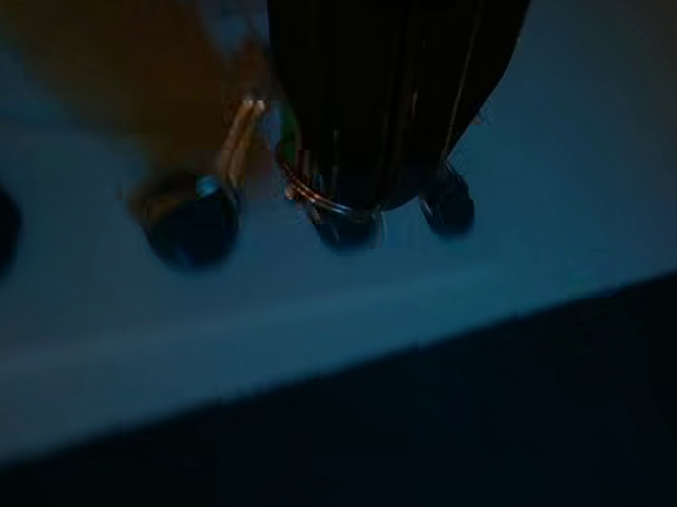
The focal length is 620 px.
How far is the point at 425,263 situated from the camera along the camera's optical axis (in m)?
0.17

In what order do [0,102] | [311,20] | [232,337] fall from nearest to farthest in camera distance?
[311,20]
[0,102]
[232,337]

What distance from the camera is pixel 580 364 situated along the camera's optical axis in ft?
0.72

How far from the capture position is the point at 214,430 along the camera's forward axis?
0.382 ft

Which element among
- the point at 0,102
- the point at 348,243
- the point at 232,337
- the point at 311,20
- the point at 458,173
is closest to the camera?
the point at 311,20

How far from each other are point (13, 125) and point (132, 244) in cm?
2.7

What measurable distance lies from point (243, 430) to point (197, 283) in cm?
3.1

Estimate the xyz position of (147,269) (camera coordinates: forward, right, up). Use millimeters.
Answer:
(110, -35, -3)

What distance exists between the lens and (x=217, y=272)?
0.394 feet

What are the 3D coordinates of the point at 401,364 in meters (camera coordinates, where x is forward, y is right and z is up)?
(0.155, 0.016, -0.029)

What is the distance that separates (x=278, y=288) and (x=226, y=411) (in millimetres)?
28

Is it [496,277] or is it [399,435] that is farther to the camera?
[496,277]

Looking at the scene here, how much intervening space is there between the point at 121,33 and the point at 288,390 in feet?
0.26

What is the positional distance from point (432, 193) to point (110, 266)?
3.63 inches

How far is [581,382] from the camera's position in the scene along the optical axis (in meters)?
0.22

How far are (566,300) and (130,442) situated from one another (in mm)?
164

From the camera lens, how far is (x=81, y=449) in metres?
0.10

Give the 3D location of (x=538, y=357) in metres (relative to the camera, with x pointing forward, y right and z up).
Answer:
(0.200, 0.066, -0.035)

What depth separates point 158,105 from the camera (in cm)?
11.6

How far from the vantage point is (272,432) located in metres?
0.13

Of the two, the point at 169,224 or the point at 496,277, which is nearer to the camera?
the point at 169,224

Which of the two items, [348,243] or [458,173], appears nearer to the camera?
[348,243]

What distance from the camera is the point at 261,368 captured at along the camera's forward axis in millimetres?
126
